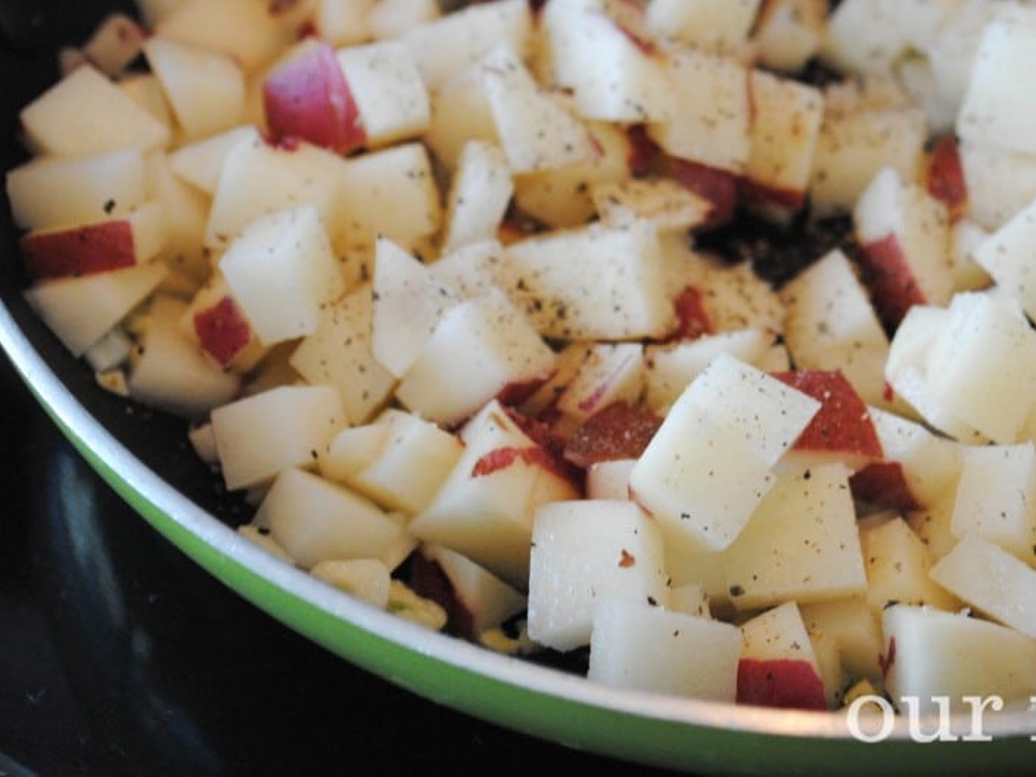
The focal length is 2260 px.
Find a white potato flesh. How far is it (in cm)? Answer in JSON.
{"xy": [719, 453], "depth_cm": 27.3}
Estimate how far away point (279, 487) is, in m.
0.29
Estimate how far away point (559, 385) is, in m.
0.31
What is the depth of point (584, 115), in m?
0.33
